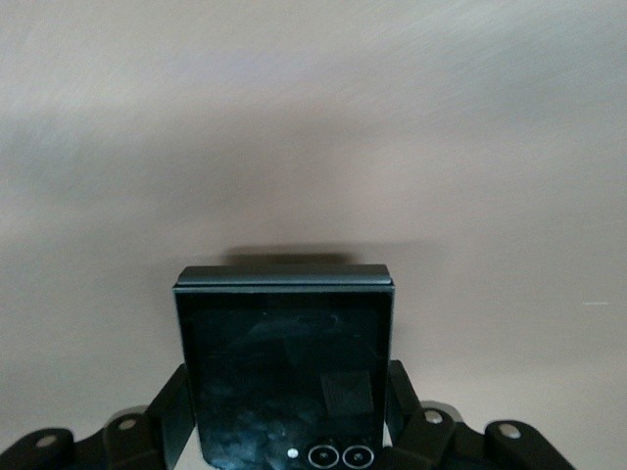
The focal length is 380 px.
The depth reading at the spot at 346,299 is 121 mm.
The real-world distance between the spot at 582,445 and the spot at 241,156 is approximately 217 mm.
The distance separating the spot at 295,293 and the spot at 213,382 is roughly 46 mm.
